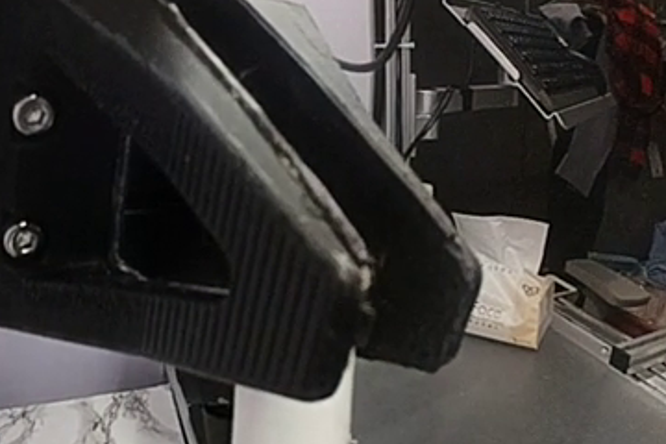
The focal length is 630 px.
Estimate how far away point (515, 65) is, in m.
0.598
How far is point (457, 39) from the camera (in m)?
0.718
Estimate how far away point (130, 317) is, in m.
0.080
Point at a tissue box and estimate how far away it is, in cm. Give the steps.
Location: (513, 313)
Endpoints: (501, 216), (514, 345)
Size in pixels = √((514 − 501)² + (345 − 216)²) = 130 px
Actual size ≈ 16.2 cm
Distance = focal length × actual size / size in pixels = 630 × 16.2 / 130 = 78.5 cm
